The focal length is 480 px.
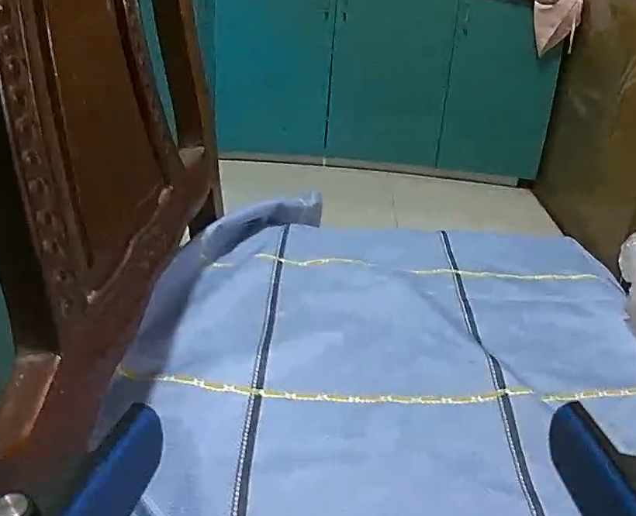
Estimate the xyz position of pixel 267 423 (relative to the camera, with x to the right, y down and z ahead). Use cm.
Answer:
(-3.2, 10.1, 28.0)

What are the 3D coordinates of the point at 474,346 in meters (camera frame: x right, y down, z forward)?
(0.116, 0.066, 0.337)

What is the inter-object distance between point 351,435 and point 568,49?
171.9 cm

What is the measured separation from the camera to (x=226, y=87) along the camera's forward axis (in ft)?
5.38

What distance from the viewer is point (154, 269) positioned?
0.29m

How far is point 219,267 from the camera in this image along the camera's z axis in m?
0.42

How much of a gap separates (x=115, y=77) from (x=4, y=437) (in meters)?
0.21

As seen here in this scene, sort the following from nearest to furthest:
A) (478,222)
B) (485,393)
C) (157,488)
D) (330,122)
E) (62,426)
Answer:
(62,426) → (157,488) → (485,393) → (478,222) → (330,122)

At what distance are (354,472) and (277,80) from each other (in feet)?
5.15

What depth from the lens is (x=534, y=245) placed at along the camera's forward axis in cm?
47.1

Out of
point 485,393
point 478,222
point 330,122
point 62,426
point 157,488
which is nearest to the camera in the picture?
point 62,426

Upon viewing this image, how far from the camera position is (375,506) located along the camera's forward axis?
230 millimetres

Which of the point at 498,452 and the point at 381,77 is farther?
the point at 381,77

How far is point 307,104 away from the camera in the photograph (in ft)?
5.45

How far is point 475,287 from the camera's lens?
407mm

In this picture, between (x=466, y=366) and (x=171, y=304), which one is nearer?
(x=466, y=366)

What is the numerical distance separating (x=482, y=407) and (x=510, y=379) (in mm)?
35

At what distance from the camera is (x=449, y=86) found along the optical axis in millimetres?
1582

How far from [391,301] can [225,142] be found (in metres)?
1.51

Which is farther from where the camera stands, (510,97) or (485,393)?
(510,97)

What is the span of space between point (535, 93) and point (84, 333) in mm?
1751

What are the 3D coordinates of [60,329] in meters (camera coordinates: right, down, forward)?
(-0.114, 0.030, 0.187)

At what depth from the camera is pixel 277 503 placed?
23.1cm
